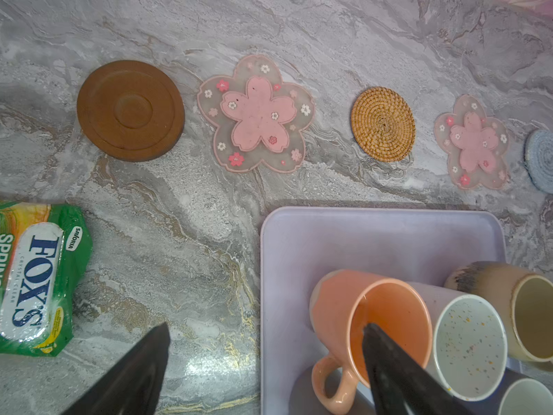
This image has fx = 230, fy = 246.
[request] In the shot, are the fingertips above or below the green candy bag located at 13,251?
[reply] Below
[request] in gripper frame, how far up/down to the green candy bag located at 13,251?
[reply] Down: 42 millimetres
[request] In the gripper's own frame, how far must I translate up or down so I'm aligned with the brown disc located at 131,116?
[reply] Up: 52 millimetres
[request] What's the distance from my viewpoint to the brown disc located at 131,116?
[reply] About 263 millimetres
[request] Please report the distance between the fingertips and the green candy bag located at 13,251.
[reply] About 254 millimetres
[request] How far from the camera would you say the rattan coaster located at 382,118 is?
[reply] About 344 millimetres
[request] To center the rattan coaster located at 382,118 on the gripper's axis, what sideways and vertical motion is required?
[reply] Right: 173 millimetres and up: 38 millimetres
